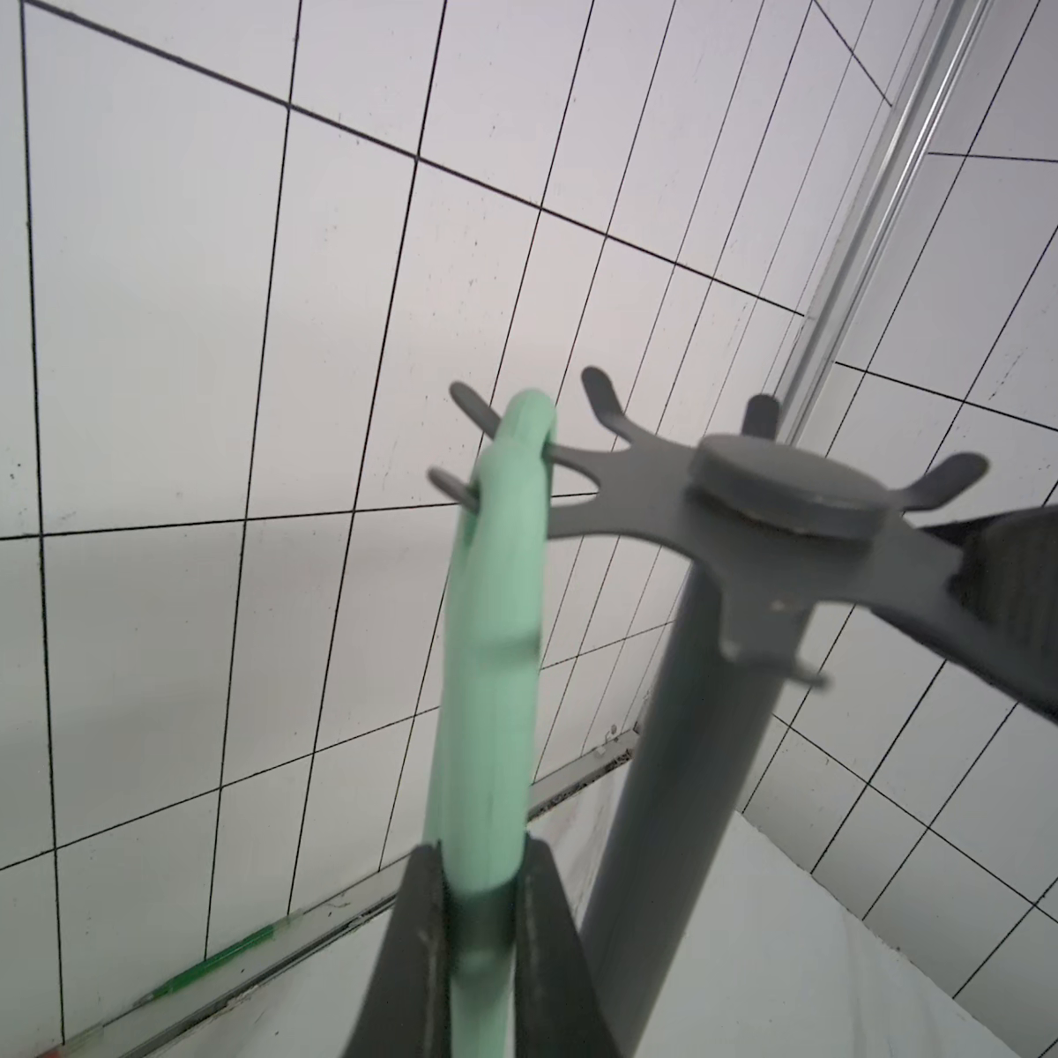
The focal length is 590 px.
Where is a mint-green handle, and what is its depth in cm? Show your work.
Position in the image: (478, 843)
Edge pixels: (438, 718), (534, 727)
Apparent size = √((534 − 438)² + (727 − 718)²) = 96 px
Actual size ≈ 1.3 cm
Distance from the camera = focal length × actual size ÷ apparent size = 590 × 1.3 ÷ 96 = 8.0 cm
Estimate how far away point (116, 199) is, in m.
0.203
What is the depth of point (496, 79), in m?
0.266
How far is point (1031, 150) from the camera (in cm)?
43.3
